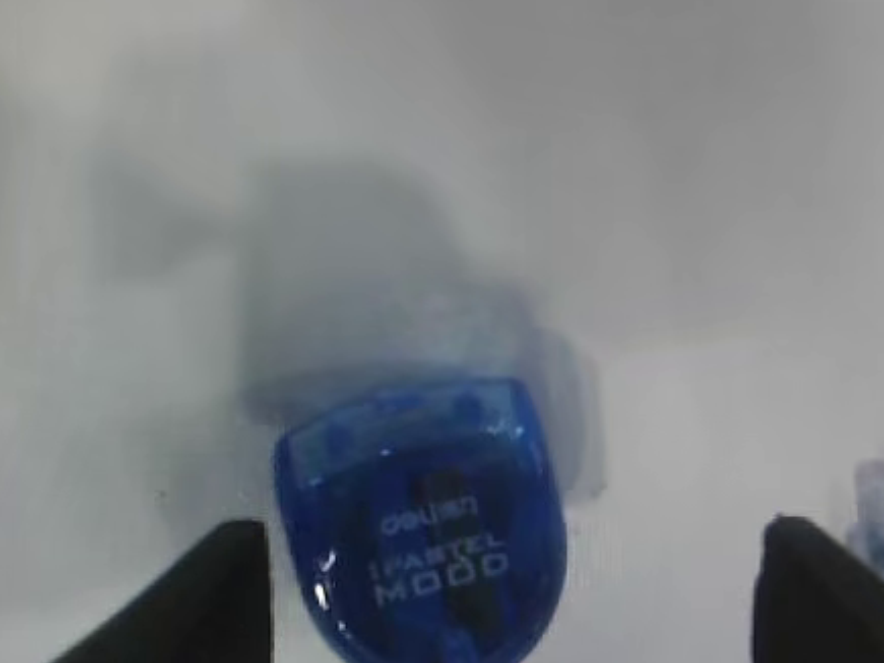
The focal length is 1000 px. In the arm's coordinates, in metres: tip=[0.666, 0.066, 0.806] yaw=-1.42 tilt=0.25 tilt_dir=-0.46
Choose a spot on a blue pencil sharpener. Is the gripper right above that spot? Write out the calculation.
Blue pencil sharpener: at (425, 566)
Going straight down, the gripper lands at: (506, 561)
Offset right in the picture ≈ -0.010 m
Offset up in the picture ≈ 0.000 m
Picture right, in the arm's axes = (cos(yaw), sin(yaw)) = (cos(-1.42), sin(-1.42)) = (0.150, -0.989)
Picture up, in the arm's axes = (-sin(yaw), cos(yaw)) = (0.989, 0.150)
Move = offset right × picture right + offset up × picture up = -0.010 × (0.150, -0.989) + 0.000 × (0.989, 0.150) = (-0.002, 0.010) m
New position = tip + move = (0.666, 0.066) + (-0.002, 0.010) = (0.664, 0.076) m
Length of the move = √((-0.002)² + 0.010²) = 0.010 m
Lined up (within 0.02 m)? 0.010 < 0.02, so yes
